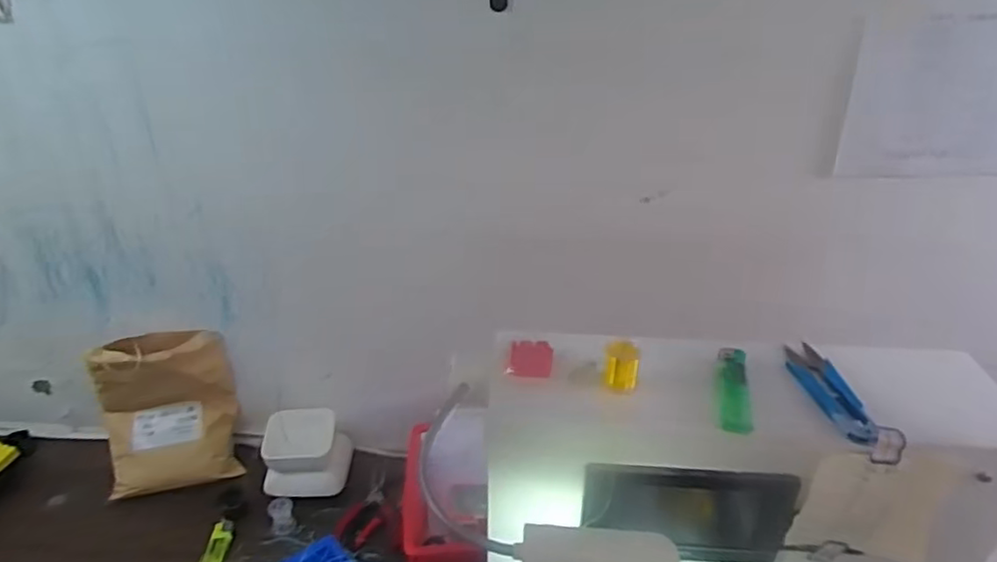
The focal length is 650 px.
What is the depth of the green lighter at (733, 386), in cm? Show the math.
Edge pixels: (728, 347), (736, 433)
True size ≈ 5.9 cm
Size in pixels = sqrt((736 - 728)^2 + (433 - 347)^2) = 86 px
Distance from the camera = focal length * true size / size in pixels = 650 * 5.9 / 86 = 44.6 cm
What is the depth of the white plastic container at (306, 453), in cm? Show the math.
Edge pixels: (260, 452), (353, 452)
True size ≈ 11.2 cm
Size in pixels = 353 - 260 = 93 px
Distance from the camera = focal length * true size / size in pixels = 650 * 11.2 / 93 = 78.3 cm
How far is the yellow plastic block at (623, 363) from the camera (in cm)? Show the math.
Edge pixels: (621, 340), (621, 391)
True size ≈ 3.5 cm
Size in pixels = 391 - 340 = 51 px
Distance from the camera = focal length * true size / size in pixels = 650 * 3.5 / 51 = 44.6 cm
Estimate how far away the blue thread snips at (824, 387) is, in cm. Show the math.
Edge pixels: (784, 345), (870, 445)
True size ≈ 8.9 cm
Size in pixels = sqrt((870 - 784)^2 + (445 - 345)^2) = 132 px
Distance from the camera = focal length * true size / size in pixels = 650 * 8.9 / 132 = 43.8 cm
